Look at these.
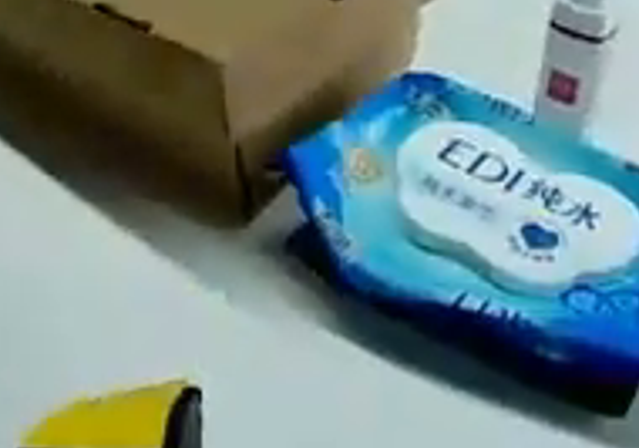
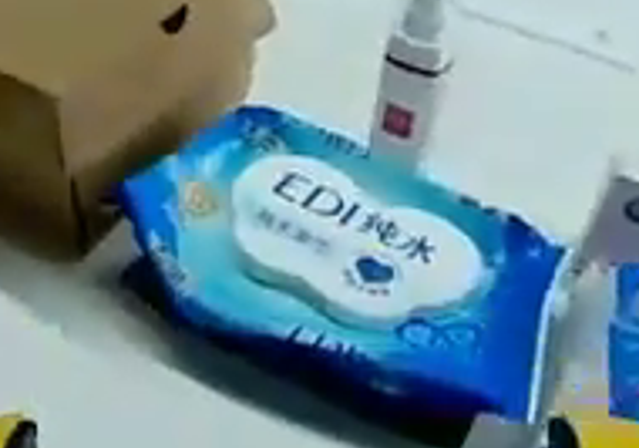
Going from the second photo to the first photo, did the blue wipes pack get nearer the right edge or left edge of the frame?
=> right edge
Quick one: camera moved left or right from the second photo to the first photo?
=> left
